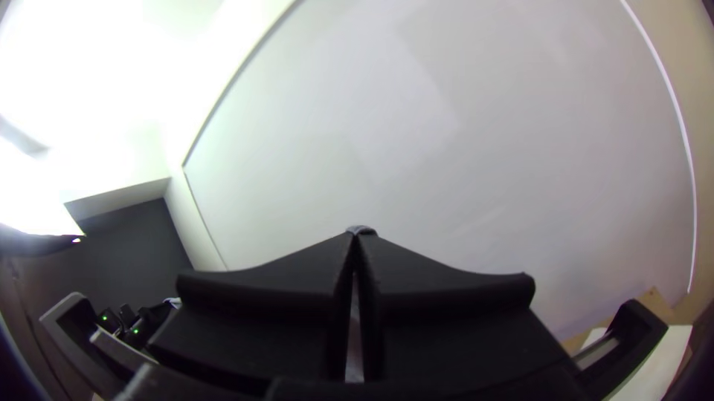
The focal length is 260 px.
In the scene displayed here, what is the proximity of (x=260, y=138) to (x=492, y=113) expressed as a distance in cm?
74.3

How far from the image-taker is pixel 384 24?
1.920 feet

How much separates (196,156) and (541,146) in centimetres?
141.9

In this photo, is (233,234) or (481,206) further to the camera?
(233,234)

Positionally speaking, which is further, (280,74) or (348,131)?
(280,74)

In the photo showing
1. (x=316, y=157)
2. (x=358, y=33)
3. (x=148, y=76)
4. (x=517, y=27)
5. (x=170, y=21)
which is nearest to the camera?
(x=517, y=27)

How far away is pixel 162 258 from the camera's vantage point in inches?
51.72

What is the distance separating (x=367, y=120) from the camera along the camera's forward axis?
65.2 cm

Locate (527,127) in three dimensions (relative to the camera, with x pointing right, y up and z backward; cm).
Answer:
(37.3, 9.4, -46.6)

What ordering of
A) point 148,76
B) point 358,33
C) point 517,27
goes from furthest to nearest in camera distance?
1. point 148,76
2. point 358,33
3. point 517,27

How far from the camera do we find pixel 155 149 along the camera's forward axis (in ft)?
4.398

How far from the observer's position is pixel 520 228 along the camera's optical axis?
19.68 inches

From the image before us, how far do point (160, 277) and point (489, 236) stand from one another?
1874 millimetres

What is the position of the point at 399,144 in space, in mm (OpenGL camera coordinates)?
(101, 63, -620)

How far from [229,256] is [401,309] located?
1338 mm

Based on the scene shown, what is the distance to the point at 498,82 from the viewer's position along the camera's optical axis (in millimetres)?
482

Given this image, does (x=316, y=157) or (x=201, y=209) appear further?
(x=201, y=209)

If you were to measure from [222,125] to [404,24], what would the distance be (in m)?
0.831

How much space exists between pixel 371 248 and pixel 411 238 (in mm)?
603

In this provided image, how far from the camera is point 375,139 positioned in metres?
0.650

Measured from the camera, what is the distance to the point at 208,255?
1.264m

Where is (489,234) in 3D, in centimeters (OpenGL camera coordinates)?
(31.4, -15.3, -53.8)

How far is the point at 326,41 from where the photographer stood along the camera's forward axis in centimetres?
67.5
